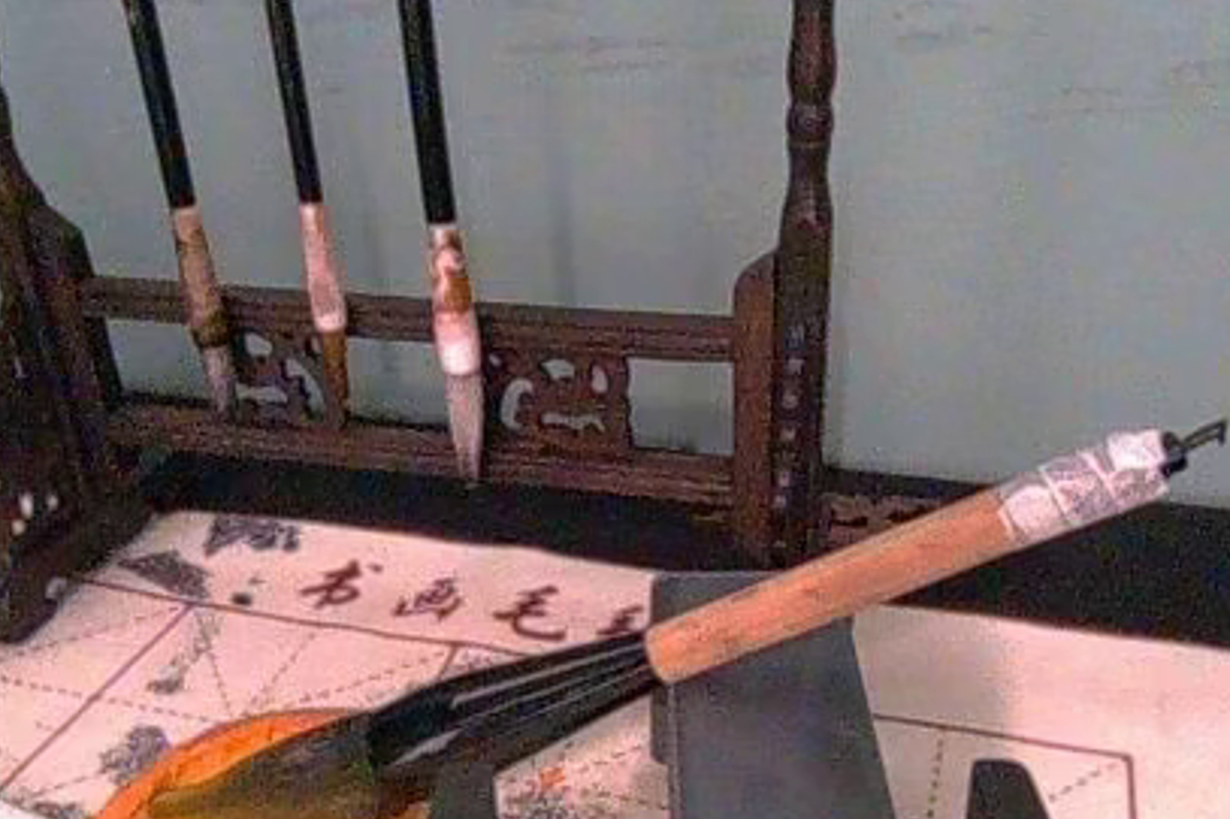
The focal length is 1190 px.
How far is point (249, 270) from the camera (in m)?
0.517
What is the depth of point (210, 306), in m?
0.357
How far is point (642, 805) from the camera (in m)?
0.316
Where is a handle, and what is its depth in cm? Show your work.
Location: (1104, 482)
Endpoints: (653, 666), (1181, 448)
Apparent size = √((1181 − 653)² + (666 − 448)²) = 571 px
Real size ≈ 11.9 cm
Distance = focal length × real size / apparent size = 1190 × 11.9 / 571 = 24.8 cm
